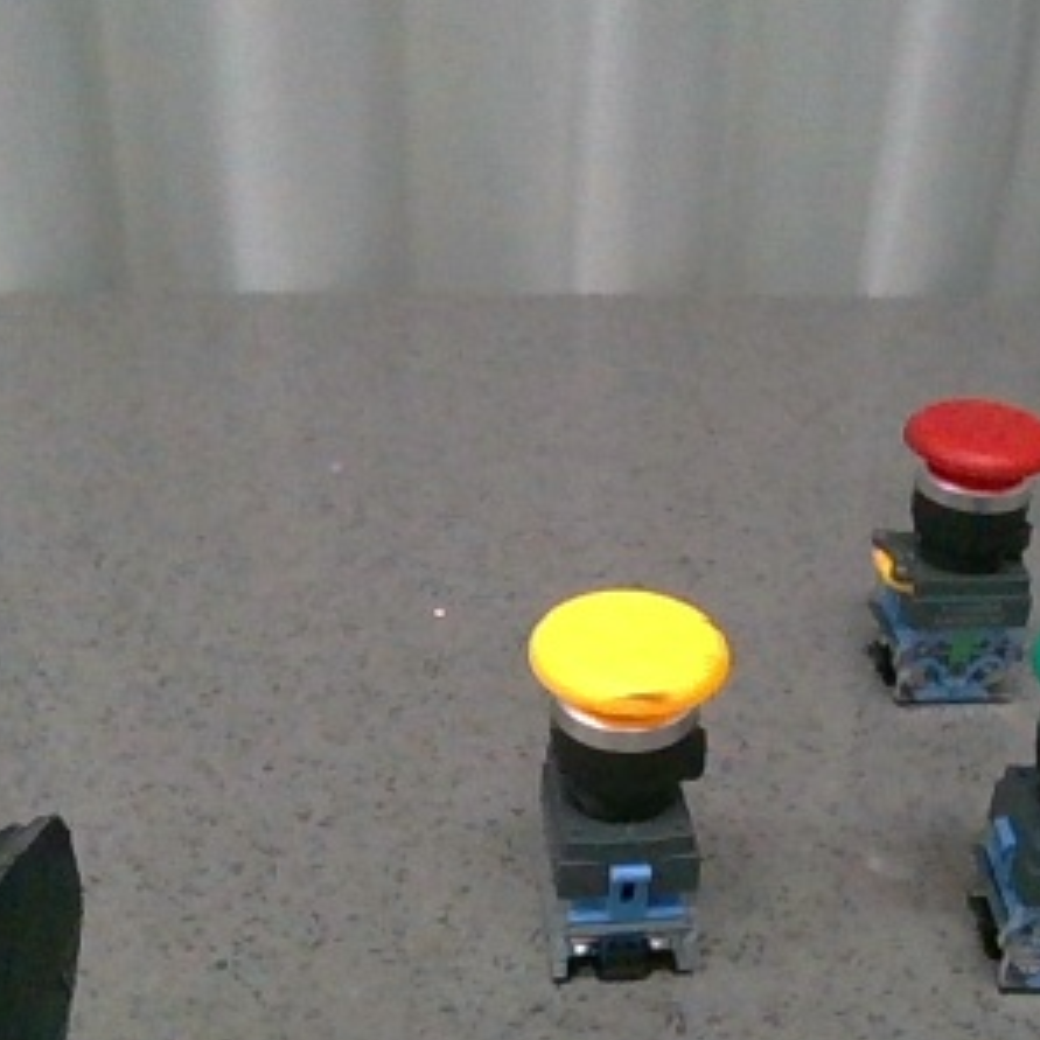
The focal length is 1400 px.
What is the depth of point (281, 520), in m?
0.47
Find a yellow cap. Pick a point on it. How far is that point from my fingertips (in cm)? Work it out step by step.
Where the fingertips would meet: at (625, 851), depth ~ 10.2 cm
Yellow cap: at (625, 656), depth ~ 26.9 cm
Forward = object depth - fingertip depth = 26.9 - 10.2 = 16.7 cm
Right of the fingertips ~ 1.4 cm
Down from the fingertips ~ -0.2 cm
Distance = sqrt(forward**2 + right**2 + down**2) = sqrt(16.7**2 + 1.4**2 + (-0.2)**2) = 16.8 cm
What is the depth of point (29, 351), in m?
0.60
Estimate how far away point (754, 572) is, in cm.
43.8
